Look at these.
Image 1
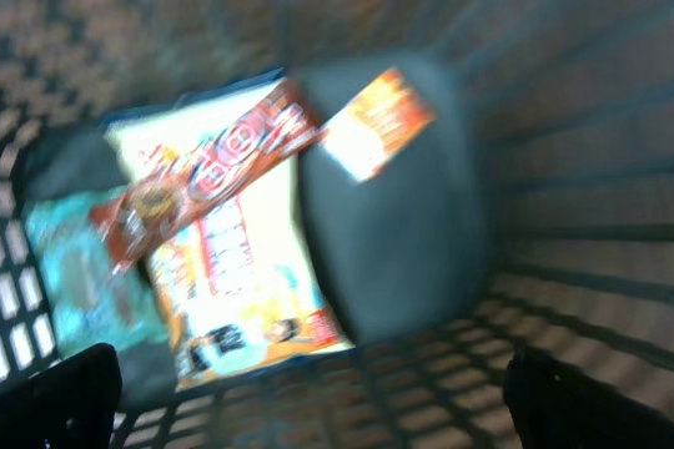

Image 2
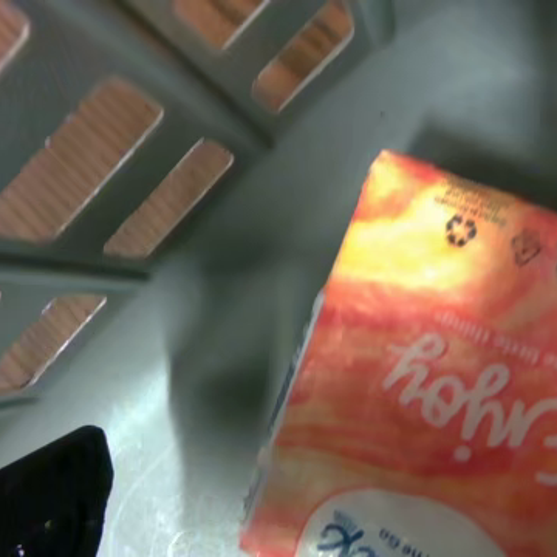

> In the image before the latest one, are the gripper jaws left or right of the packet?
right
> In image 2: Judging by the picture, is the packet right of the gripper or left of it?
right
